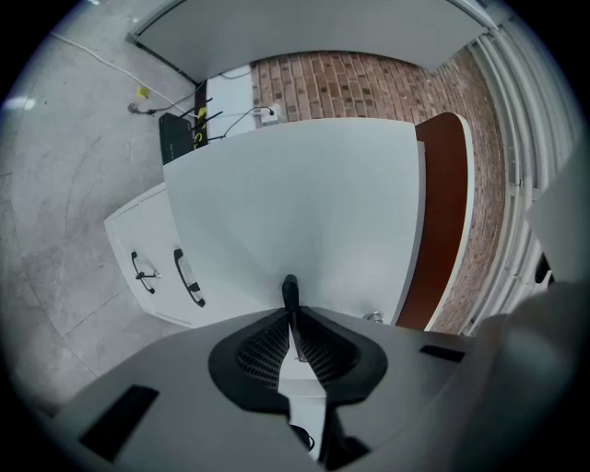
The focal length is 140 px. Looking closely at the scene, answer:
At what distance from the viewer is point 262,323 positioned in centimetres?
7.8

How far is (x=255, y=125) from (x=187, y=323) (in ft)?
2.93

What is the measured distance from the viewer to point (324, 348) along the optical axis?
0.234ft

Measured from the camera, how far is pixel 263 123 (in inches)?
24.24

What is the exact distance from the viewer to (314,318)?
0.09 metres

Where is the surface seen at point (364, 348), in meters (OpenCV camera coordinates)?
(0.031, 0.051, 0.048)

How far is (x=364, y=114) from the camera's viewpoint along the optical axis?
1.815ft

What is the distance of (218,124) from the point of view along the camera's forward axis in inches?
22.89

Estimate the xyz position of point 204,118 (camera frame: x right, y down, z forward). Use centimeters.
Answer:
(-50.7, -65.2, 55.2)

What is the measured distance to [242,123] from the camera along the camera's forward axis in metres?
0.60

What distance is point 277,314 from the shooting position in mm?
94

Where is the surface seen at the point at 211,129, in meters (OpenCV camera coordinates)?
(-0.458, -0.581, 0.582)

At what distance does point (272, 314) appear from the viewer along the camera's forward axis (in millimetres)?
94
